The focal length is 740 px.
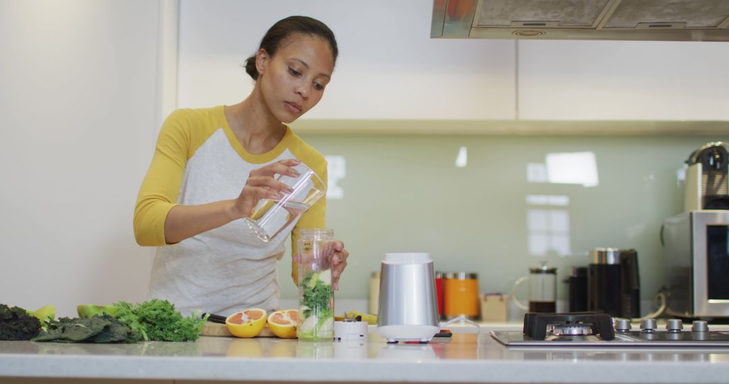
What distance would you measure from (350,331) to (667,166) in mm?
2270

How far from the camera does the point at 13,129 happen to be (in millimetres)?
2410

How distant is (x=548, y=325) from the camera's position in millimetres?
1292

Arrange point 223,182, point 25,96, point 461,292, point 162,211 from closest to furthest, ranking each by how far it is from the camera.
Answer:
point 162,211 < point 223,182 < point 25,96 < point 461,292

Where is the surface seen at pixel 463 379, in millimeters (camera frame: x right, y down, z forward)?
(118, 224, 879)

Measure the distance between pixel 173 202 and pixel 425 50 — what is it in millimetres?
1445

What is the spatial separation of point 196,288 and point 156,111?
3.46ft

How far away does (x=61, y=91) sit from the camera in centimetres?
249

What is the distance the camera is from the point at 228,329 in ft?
4.47

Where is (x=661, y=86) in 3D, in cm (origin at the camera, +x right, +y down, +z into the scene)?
(109, -39, 272)

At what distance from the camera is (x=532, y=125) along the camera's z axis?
2861 millimetres

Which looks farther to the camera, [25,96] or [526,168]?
[526,168]

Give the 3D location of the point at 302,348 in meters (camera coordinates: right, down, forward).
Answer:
(-0.09, 0.23, 1.08)

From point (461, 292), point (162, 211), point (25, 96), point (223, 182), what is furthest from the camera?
point (461, 292)

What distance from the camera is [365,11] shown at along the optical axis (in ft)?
9.00

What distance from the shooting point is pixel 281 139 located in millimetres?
1826

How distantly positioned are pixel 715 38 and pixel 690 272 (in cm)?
117

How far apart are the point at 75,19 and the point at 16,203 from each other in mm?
661

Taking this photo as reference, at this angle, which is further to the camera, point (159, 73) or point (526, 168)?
point (526, 168)

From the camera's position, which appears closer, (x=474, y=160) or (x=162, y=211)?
(x=162, y=211)

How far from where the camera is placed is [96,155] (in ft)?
8.29

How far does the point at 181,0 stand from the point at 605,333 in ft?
6.91

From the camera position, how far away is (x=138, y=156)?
257cm
